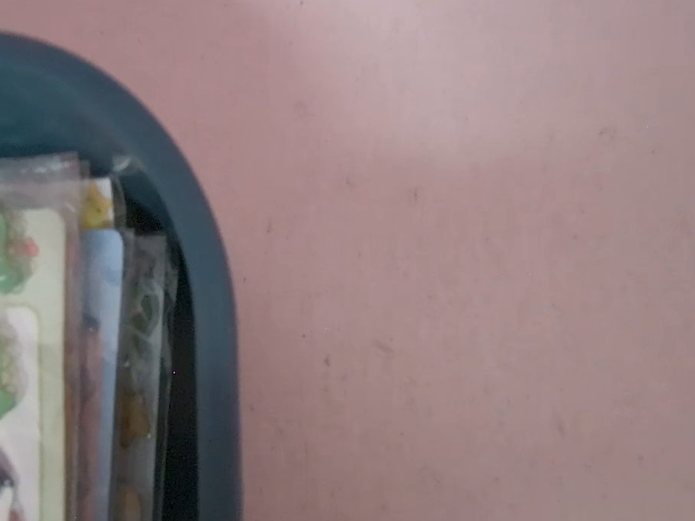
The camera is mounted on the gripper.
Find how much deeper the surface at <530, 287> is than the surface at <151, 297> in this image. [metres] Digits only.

0.040

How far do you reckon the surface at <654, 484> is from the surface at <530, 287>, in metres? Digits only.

0.050

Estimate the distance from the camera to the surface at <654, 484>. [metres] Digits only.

0.135

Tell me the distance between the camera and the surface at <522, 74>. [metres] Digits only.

0.155

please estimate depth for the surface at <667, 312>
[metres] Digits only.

0.144

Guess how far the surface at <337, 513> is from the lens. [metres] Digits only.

0.127

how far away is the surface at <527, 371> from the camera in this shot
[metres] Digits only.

0.138

